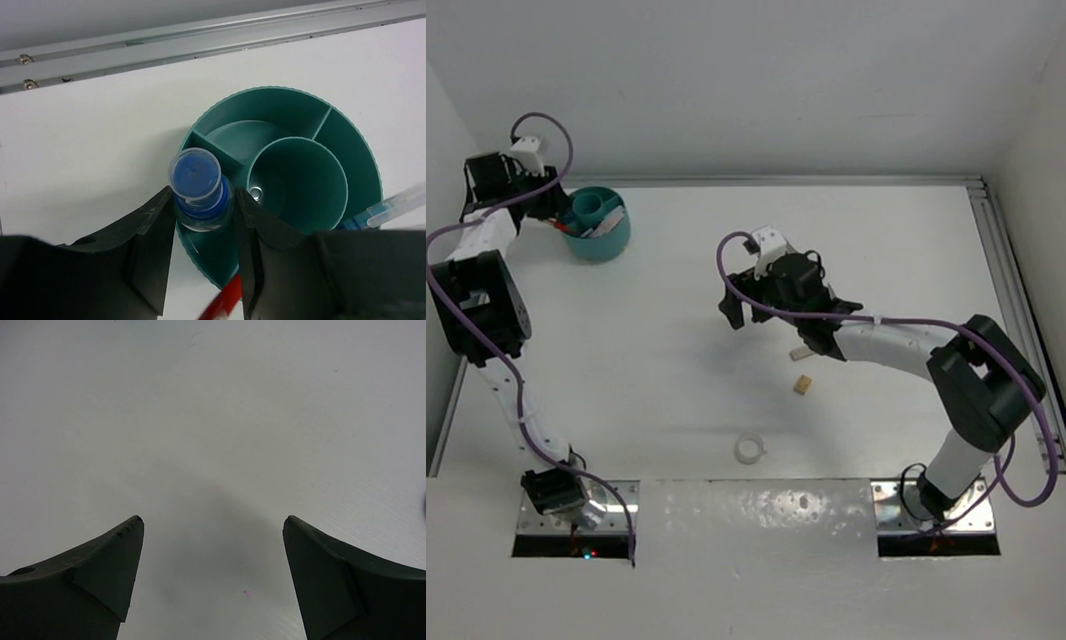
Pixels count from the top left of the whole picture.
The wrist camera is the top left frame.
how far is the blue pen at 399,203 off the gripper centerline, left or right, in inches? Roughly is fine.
Looks like 5 inches to the right.
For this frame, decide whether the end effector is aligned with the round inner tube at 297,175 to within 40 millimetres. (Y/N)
N
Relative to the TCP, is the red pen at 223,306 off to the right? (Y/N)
Y
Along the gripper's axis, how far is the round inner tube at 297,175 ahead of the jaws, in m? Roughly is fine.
Something like 0.03 metres.
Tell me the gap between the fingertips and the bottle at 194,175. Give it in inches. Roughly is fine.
Around 2 inches, I'd say.
